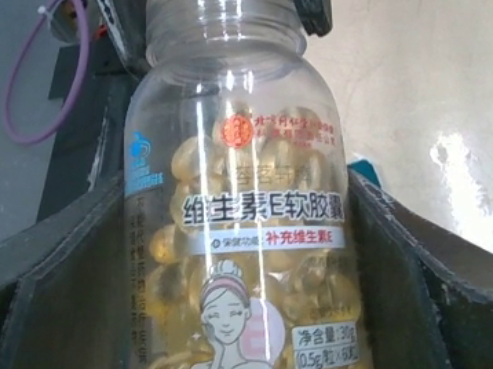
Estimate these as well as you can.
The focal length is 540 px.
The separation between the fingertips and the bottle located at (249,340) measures 6.1 cm.
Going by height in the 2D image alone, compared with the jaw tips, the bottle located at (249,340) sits lower.
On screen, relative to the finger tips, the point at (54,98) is higher.
